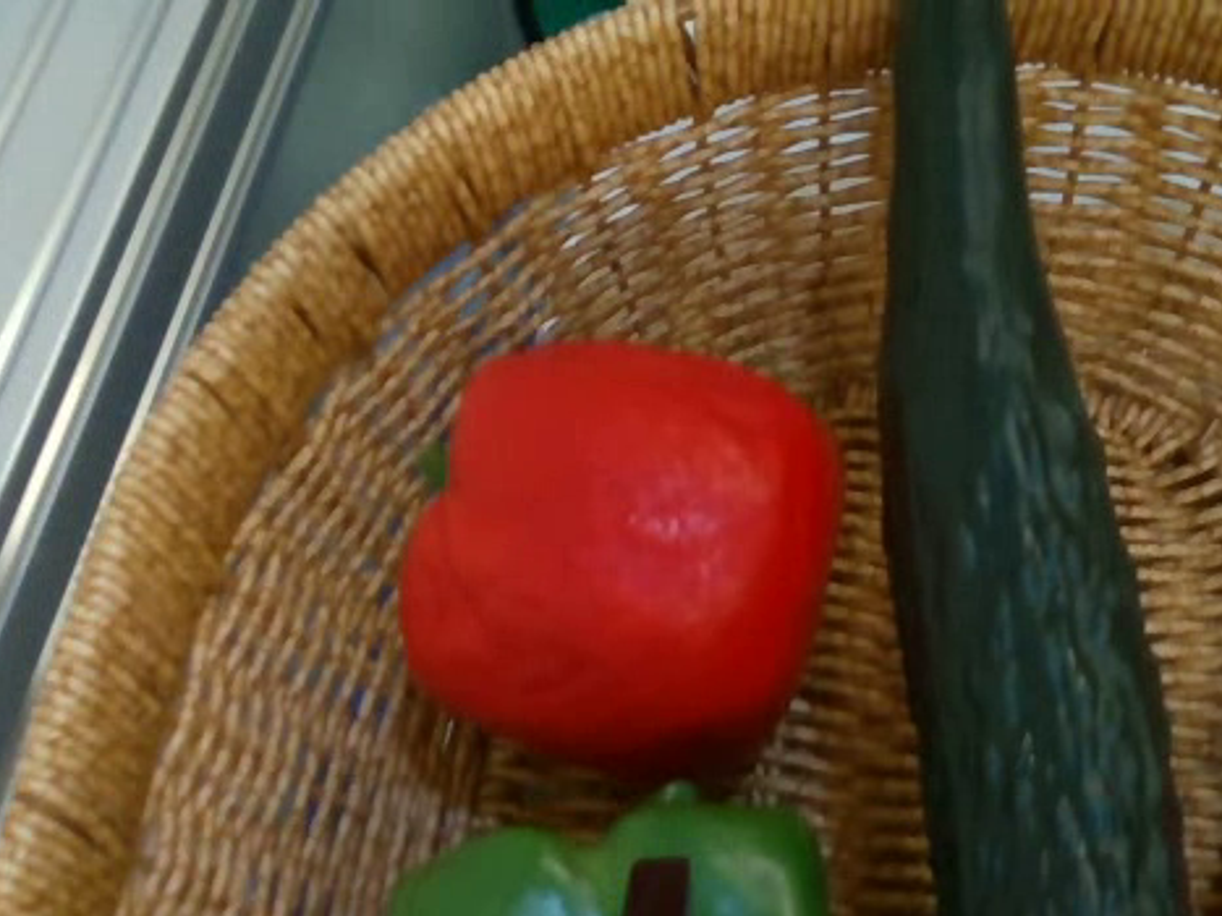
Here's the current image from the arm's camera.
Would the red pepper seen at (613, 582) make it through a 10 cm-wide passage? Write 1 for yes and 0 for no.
1
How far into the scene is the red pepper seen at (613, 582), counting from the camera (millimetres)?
That's 231 mm.
